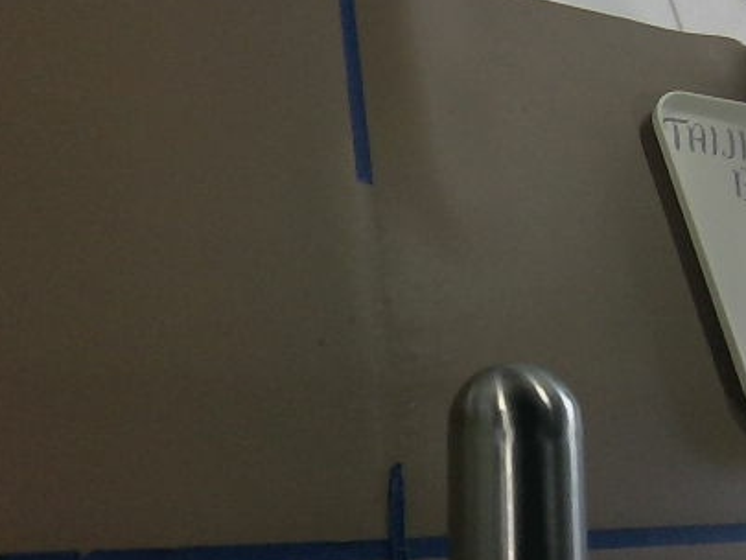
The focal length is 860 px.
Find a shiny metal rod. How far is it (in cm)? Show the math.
Location: (518, 509)
Edges: (450, 517), (582, 517)
Size in the image = 582 − 450 = 132 px
Actual size ≈ 2.1 cm
Depth = focal length × actual size / size in the image = 860 × 2.1 / 132 = 13.7 cm
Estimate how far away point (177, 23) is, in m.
0.494
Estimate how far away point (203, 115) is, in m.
0.469
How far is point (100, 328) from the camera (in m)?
0.386
